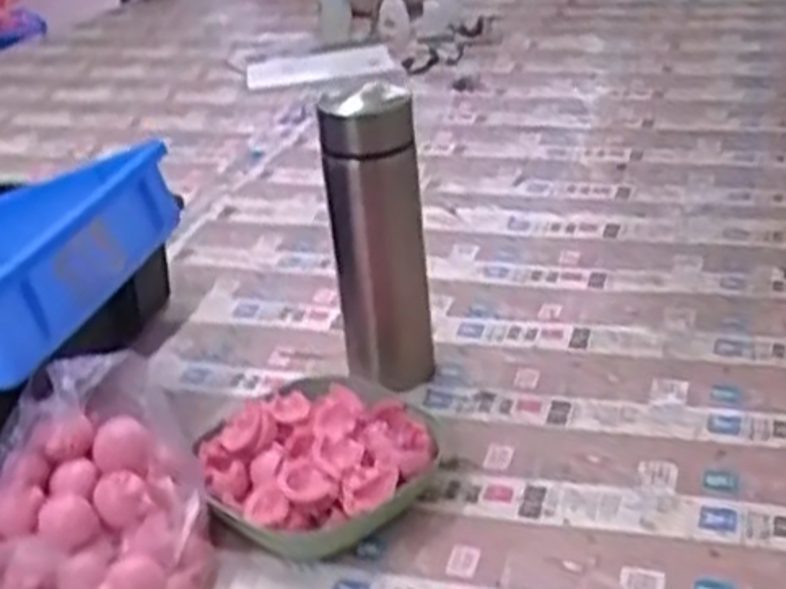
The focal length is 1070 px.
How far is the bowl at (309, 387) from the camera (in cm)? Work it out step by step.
Endpoints: (196, 452), (440, 452)
Actual size: about 15.1 cm
Size in the image = 440 - 196 = 244 px
Depth = focal length * actual size / size in the image = 1070 * 15.1 / 244 = 66.2 cm
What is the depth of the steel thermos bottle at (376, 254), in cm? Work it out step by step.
Endpoints: (364, 83), (393, 390)
Actual size: about 20.9 cm
Size in the image = sqrt((393 - 364)^2 + (390 - 83)^2) = 308 px
Depth = focal length * actual size / size in the image = 1070 * 20.9 / 308 = 72.6 cm
